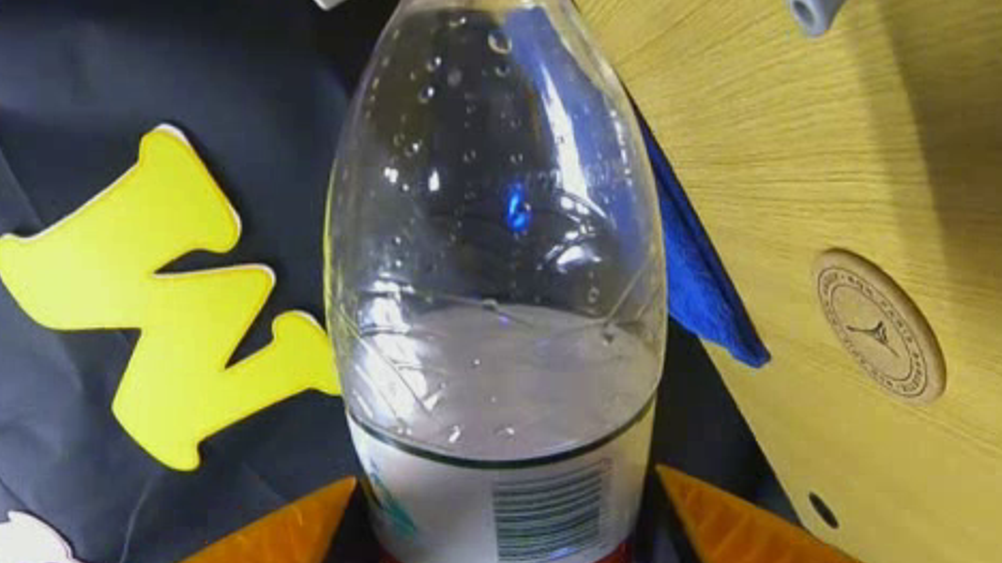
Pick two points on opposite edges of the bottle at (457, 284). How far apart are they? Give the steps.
True size ≈ 5.5 cm
Opposite edges: (326, 284), (669, 284)
Size in the image = 669 - 326 = 343 px
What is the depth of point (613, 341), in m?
0.102
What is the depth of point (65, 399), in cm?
60.2
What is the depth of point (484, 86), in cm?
9.6
